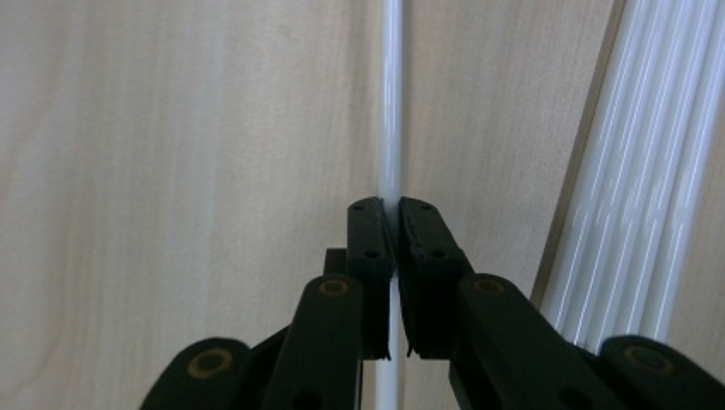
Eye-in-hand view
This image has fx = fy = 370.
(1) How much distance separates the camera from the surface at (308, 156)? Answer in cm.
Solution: 11.9 centimeters
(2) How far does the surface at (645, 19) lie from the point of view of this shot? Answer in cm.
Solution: 11.1 centimeters
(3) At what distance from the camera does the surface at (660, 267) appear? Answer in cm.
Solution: 11.9 centimeters
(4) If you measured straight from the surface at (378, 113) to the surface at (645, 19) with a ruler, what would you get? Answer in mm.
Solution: 85 millimeters
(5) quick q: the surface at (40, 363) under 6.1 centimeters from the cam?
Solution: no
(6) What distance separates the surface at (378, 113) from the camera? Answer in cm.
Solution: 11.7 centimeters
